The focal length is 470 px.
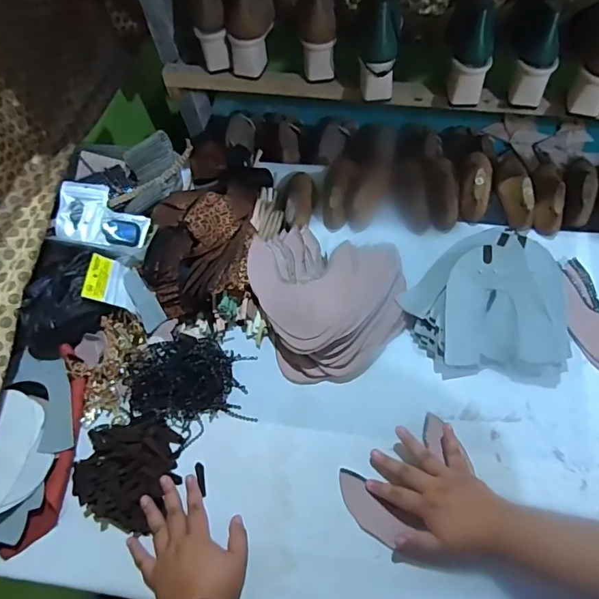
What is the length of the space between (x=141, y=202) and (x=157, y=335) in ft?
0.75

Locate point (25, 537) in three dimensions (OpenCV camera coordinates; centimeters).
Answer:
(-34.0, 29.7, 58.5)

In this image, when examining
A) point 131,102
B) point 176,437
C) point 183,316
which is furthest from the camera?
point 131,102

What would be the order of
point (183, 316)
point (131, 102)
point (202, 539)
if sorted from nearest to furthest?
point (202, 539)
point (183, 316)
point (131, 102)

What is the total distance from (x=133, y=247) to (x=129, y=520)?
1.315ft

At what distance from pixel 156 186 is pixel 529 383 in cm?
63.7

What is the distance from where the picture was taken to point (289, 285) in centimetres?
69.2

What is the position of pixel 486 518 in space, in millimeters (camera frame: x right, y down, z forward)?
(198, 231, 487)

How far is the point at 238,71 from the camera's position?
0.79m

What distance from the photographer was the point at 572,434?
1.974ft

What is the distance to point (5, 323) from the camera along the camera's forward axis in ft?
2.13

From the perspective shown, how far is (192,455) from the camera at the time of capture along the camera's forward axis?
0.62 meters

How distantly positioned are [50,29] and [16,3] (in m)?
0.08

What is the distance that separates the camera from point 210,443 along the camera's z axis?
24.91 inches

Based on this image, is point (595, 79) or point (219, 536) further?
point (595, 79)

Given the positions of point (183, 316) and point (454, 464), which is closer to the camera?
point (454, 464)

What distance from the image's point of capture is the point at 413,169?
769 mm

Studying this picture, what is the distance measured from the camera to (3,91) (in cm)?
73.0

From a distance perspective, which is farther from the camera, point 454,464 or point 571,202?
point 571,202

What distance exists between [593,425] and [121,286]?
2.218 feet

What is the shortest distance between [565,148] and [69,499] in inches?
43.84

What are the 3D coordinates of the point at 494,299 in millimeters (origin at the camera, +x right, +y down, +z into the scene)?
(270, 1, 650)

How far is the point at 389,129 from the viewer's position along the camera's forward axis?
3.510 feet
